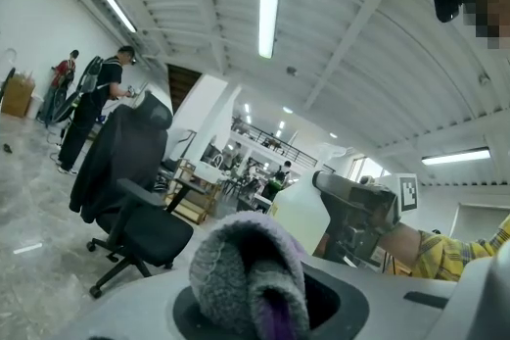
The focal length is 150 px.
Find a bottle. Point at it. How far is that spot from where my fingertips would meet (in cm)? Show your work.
Where the fingertips would meet: at (273, 247), depth ≈ 11.0 cm
Bottle: at (298, 208), depth ≈ 19.7 cm
Forward = object depth - fingertip depth = 19.7 - 11.0 = 8.7 cm
Right of the fingertips ≈ 3.9 cm
Down from the fingertips ≈ -1.4 cm
Straight-line distance = √(forward² + right² + down²) = √(8.7² + 3.9² + (-1.4)²) = 9.6 cm
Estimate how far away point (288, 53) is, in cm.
188.5
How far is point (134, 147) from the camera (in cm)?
68.1
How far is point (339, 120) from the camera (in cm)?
286.4
